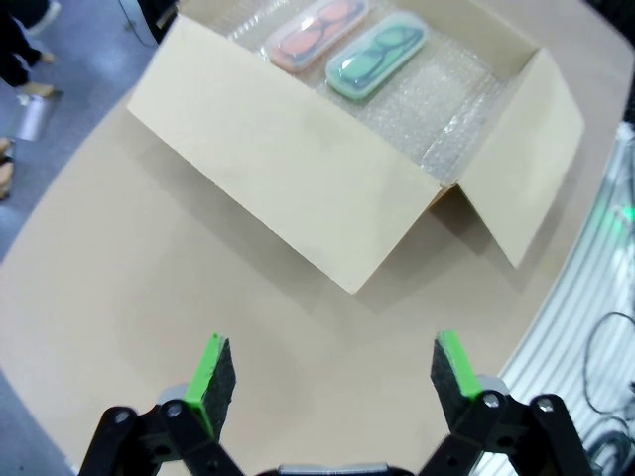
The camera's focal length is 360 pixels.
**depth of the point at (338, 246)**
32.6 centimeters

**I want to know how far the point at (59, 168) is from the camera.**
123.1 centimeters

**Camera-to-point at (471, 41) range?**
39.9 centimeters

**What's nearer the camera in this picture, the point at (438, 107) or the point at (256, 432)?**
the point at (256, 432)

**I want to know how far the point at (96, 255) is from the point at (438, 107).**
45.7 centimeters

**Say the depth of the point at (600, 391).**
48.3 centimeters

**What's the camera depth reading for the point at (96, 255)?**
38.4 centimeters

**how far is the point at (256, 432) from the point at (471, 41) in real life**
55.3 centimeters

